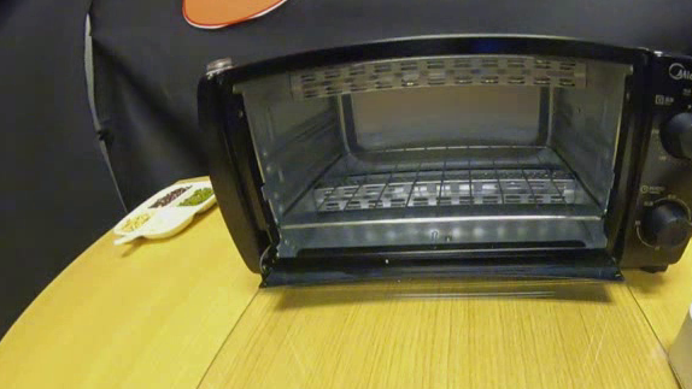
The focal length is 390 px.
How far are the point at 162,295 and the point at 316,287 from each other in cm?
17.6

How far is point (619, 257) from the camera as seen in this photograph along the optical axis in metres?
0.211

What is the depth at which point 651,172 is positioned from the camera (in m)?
0.183

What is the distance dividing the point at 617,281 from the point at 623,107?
5.88 inches

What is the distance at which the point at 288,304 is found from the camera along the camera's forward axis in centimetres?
29.4

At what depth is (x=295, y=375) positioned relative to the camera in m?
0.219

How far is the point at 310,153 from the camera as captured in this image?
367 millimetres

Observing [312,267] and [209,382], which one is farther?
[312,267]

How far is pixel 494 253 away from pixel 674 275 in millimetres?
161

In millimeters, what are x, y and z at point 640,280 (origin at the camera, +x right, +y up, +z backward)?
(223, -65, -224)

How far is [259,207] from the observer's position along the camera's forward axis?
0.286 metres

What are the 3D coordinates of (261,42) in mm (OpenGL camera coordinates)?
(-184, 333, -680)

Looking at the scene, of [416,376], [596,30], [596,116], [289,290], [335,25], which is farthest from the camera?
[335,25]

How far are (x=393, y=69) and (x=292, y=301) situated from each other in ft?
0.674

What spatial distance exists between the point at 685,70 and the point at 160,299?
46.8cm

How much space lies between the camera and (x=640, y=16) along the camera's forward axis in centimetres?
46.1

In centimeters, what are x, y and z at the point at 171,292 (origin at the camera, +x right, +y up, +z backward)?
(-18.3, -9.5, -35.4)

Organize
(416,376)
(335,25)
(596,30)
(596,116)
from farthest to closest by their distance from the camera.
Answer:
1. (335,25)
2. (596,30)
3. (596,116)
4. (416,376)

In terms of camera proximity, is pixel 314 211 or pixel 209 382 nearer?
pixel 209 382

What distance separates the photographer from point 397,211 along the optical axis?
0.301 meters

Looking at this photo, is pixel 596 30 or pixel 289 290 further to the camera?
pixel 596 30

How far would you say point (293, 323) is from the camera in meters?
0.269

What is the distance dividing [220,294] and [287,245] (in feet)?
0.299
